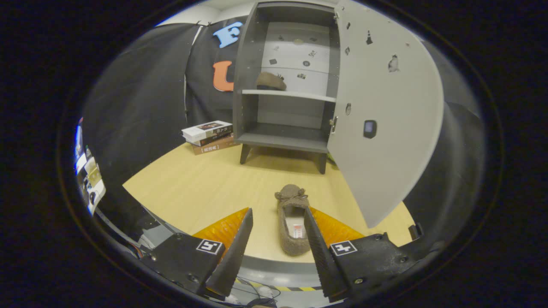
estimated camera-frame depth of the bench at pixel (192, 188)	38.0 cm
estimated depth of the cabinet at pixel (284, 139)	53.8 cm
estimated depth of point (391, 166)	14.7 cm
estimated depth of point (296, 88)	61.5 cm
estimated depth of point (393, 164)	14.2 cm
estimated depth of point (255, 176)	49.9 cm
